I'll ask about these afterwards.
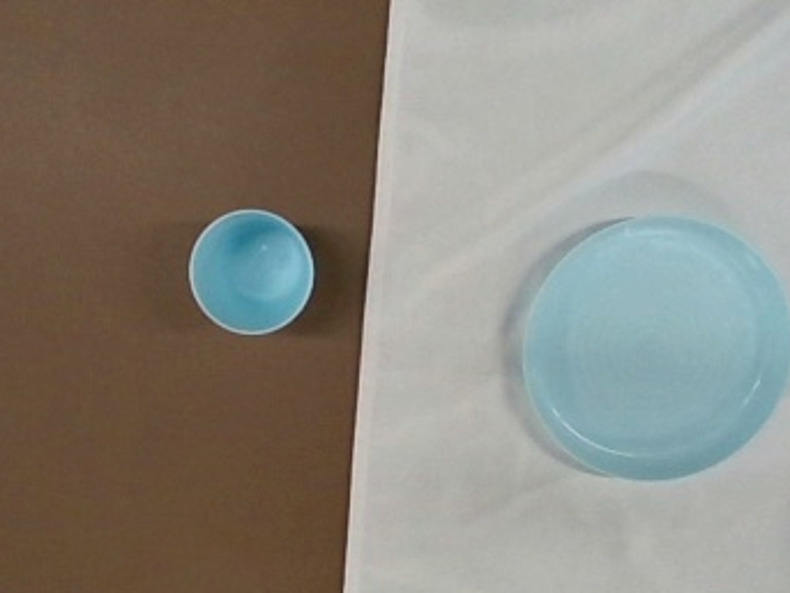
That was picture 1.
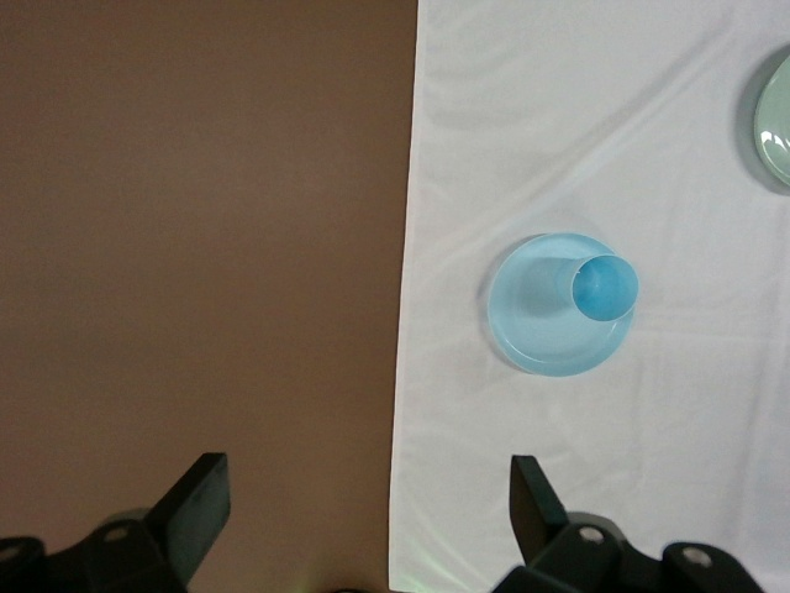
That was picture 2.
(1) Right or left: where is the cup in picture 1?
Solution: Left.
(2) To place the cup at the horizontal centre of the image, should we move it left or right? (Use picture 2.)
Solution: Left.
